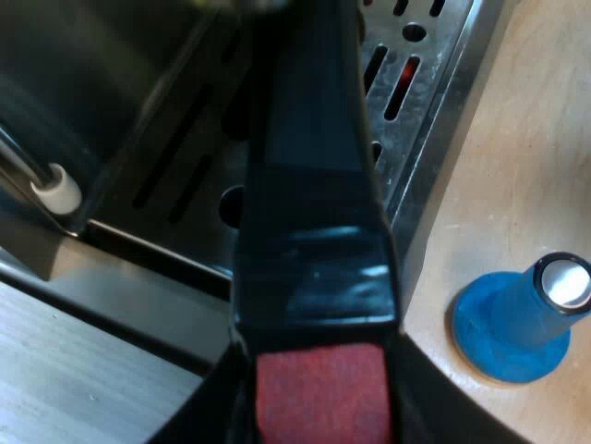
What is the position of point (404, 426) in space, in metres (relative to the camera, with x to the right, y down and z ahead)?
(0.015, 0.028, 0.081)

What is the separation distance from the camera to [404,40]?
0.262 m

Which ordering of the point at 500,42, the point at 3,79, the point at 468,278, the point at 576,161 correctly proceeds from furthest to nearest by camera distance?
the point at 500,42
the point at 576,161
the point at 468,278
the point at 3,79

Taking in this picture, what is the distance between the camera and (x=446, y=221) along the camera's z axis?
287 millimetres

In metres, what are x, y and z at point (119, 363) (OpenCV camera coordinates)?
(-0.068, 0.048, 0.210)

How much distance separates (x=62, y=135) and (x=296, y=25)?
0.124m

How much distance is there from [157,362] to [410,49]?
176 mm

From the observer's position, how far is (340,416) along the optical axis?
8.3cm

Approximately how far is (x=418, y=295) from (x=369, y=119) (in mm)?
88

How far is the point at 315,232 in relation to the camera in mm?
90

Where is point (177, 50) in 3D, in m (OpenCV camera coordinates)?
(-0.057, -0.084, 0.256)

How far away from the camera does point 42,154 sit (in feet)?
0.626

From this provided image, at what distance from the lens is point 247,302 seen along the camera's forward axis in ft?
0.278

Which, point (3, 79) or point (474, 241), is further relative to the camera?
point (474, 241)

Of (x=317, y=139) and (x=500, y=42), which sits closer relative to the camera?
(x=317, y=139)

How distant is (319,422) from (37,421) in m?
0.159

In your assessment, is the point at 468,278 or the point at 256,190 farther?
the point at 468,278

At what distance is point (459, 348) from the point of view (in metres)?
0.256

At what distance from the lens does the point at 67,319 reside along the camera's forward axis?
0.217m

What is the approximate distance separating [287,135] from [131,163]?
15.3 cm

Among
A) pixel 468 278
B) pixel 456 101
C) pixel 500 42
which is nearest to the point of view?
pixel 456 101

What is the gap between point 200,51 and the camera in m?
0.261

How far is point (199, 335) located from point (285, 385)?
0.439ft
